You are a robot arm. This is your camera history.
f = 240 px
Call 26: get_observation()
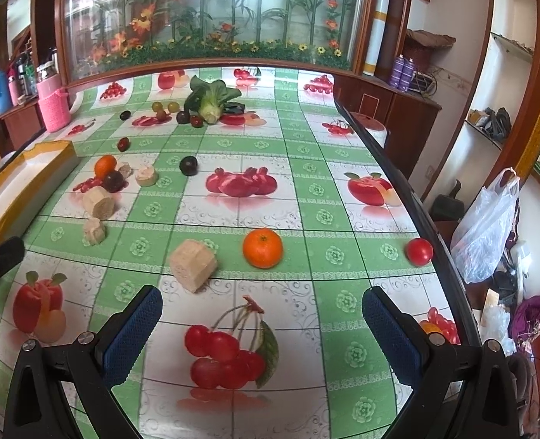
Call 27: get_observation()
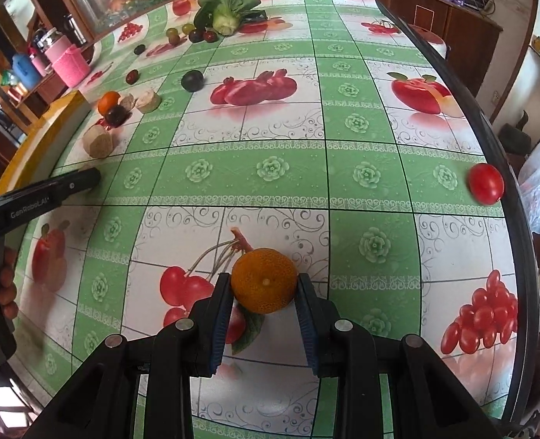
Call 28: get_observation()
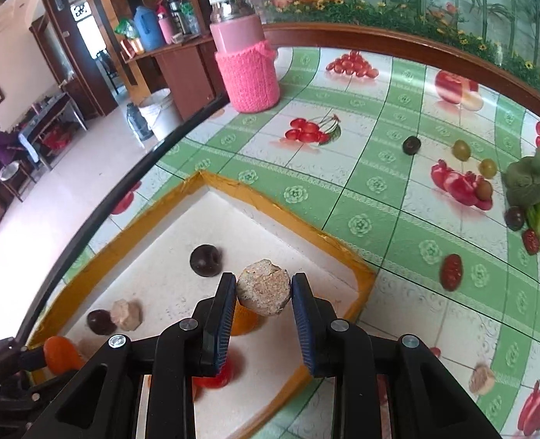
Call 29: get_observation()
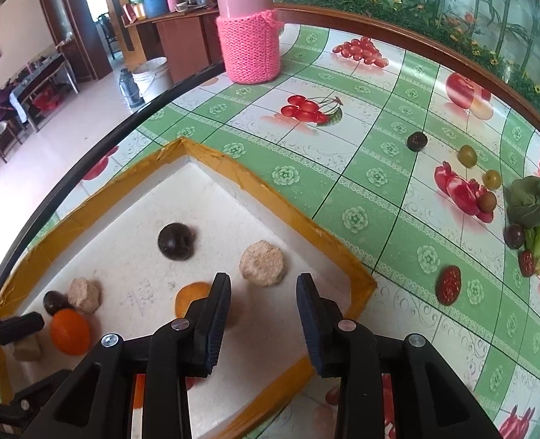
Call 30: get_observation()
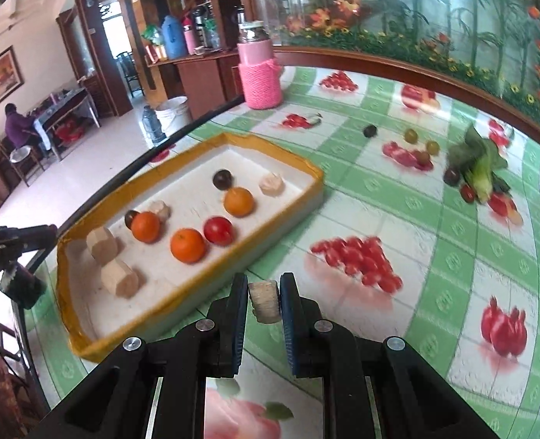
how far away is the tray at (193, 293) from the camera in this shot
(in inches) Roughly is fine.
7 inches from the camera.

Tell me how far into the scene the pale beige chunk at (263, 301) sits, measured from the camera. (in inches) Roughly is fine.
About 4 inches from the camera.

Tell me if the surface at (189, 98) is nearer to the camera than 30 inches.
No.

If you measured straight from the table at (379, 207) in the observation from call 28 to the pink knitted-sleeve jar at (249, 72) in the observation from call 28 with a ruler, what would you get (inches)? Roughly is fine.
Straight line: 9 inches.

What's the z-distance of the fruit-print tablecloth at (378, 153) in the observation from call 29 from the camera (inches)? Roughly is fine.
Roughly 8 inches.

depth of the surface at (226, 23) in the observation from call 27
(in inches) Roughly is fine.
Around 11 inches.

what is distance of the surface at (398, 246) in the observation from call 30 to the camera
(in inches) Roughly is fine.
About 9 inches.

